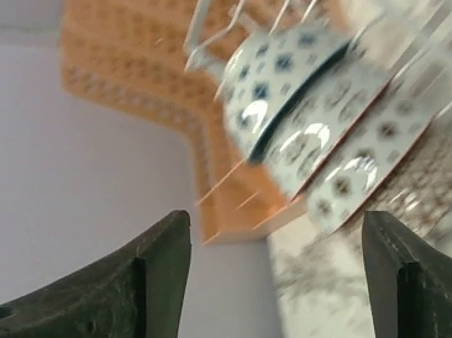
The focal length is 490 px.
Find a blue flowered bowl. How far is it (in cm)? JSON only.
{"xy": [273, 68], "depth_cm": 29.9}
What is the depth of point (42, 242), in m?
0.619
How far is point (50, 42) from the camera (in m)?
0.712
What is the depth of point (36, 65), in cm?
69.8
